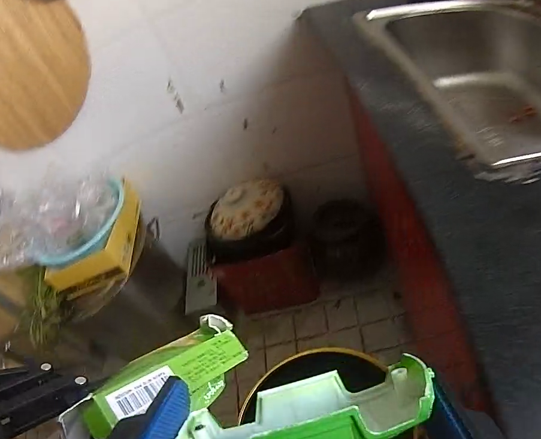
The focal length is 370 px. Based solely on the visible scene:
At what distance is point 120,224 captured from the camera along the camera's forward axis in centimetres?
91.4

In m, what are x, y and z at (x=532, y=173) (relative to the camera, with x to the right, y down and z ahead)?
(0.208, -0.048, 0.243)

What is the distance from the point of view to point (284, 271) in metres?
1.000

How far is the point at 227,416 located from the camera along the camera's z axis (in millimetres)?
948

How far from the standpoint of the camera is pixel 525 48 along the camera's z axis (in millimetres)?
513

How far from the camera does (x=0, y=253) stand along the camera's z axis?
808 millimetres

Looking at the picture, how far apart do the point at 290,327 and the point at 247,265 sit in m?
0.261

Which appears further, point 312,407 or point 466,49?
point 466,49

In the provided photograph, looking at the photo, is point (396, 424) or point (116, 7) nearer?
point (396, 424)

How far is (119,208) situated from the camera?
0.909 m

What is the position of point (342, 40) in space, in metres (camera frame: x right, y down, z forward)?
(0.106, -0.293, 0.537)

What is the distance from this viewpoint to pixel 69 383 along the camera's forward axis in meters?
0.175

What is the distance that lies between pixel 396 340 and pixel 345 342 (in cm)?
14.8

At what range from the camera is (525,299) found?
183 millimetres

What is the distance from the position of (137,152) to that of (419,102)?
0.845 meters

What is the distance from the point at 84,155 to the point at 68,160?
5.9 centimetres

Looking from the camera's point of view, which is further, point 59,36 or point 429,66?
point 59,36

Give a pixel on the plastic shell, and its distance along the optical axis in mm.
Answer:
(302, 437), 83 mm
